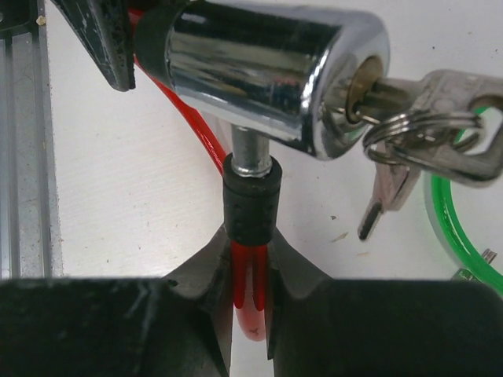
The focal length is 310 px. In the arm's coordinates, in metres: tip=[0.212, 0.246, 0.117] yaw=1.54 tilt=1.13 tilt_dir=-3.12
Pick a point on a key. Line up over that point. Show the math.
Key: at (447, 89)
Where the gripper would land: (249, 226)
Offset right in the image ≈ 0.046 m
Offset up in the image ≈ 0.012 m
Image right, in the arm's axes = (cos(yaw), sin(yaw)) = (cos(1.54), sin(1.54)) = (0.031, 1.000)
Image up, in the arm's axes = (-sin(yaw), cos(yaw)) = (-1.000, 0.031)
Move = offset right · image right + offset up · image up = 0.046 · (0.031, 1.000) + 0.012 · (-1.000, 0.031) = (-0.011, 0.046) m
Goal = tip + move = (0.212, 0.246) + (-0.011, 0.046) = (0.201, 0.292) m
Length of the move = √((-0.011)² + 0.046²) = 0.047 m
Lined up before the move (within 0.02 m)? 0.047 ≥ 0.02, so no
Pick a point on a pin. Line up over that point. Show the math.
Pin: at (251, 152)
Where the gripper would land: (249, 226)
Offset right in the image ≈ 0.009 m
Offset up in the image ≈ 0.009 m
Image right, in the arm's axes = (cos(yaw), sin(yaw)) = (cos(1.54), sin(1.54)) = (0.031, 1.000)
Image up, in the arm's axes = (-sin(yaw), cos(yaw)) = (-1.000, 0.031)
Move = offset right · image right + offset up · image up = 0.009 · (0.031, 1.000) + 0.009 · (-1.000, 0.031) = (-0.009, 0.009) m
Goal = tip + move = (0.212, 0.246) + (-0.009, 0.009) = (0.203, 0.255) m
Length of the move = √((-0.009)² + 0.009²) = 0.013 m
Lined up before the move (within 0.02 m)? 0.013 < 0.02, so yes
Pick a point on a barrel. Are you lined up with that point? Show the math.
Barrel: at (251, 63)
Where the gripper would land: (249, 226)
Offset right in the image ≈ 0.010 m
Offset up in the image ≈ 0.018 m
Image right, in the arm's axes = (cos(yaw), sin(yaw)) = (cos(1.54), sin(1.54)) = (0.031, 1.000)
Image up, in the arm's axes = (-sin(yaw), cos(yaw)) = (-1.000, 0.031)
Move = offset right · image right + offset up · image up = 0.010 · (0.031, 1.000) + 0.018 · (-1.000, 0.031) = (-0.018, 0.011) m
Goal = tip + move = (0.212, 0.246) + (-0.018, 0.011) = (0.194, 0.257) m
Length of the move = √((-0.018)² + 0.011²) = 0.021 m
Lined up (within 0.02 m)? 0.021 ≥ 0.02, so no
